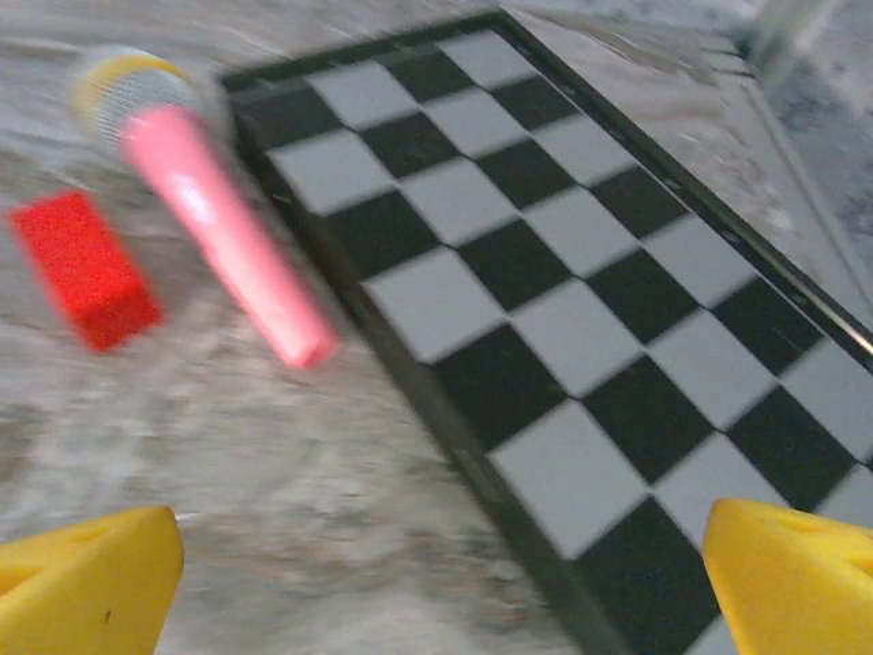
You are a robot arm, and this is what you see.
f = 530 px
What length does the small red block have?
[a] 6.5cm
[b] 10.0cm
a

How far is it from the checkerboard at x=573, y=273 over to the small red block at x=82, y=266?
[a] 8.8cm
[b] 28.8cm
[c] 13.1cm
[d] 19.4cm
d

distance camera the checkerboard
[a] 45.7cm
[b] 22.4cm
b

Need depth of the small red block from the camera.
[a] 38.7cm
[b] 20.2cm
b

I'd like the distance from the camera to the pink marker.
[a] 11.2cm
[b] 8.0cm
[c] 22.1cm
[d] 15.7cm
c

